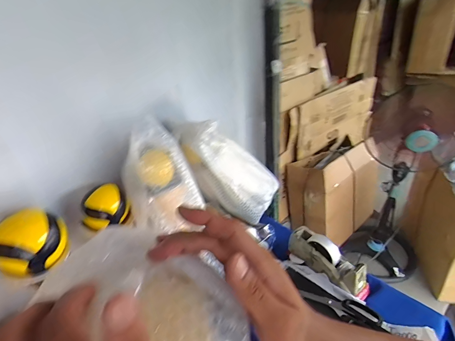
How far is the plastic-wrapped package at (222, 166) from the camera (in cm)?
81.7
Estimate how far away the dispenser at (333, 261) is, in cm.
76.9
